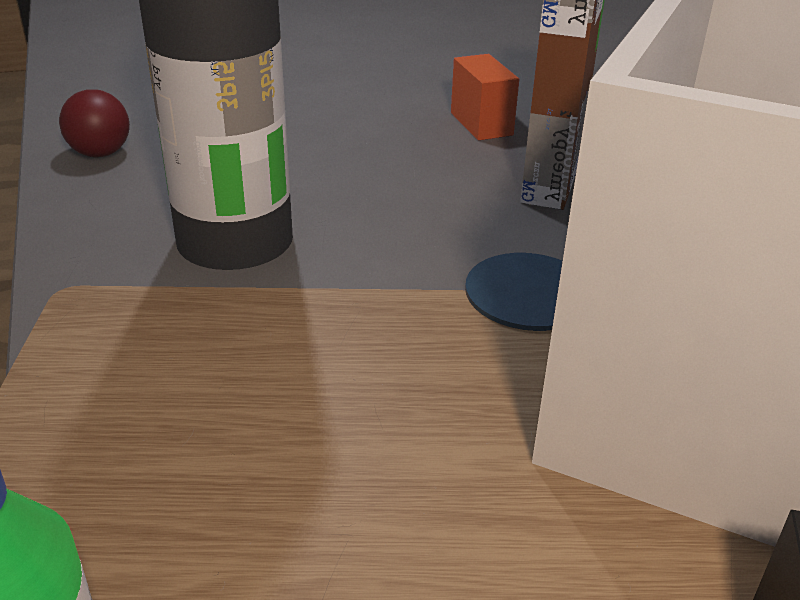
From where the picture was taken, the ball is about 73.3 cm away.
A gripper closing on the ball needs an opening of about 5.7 cm.
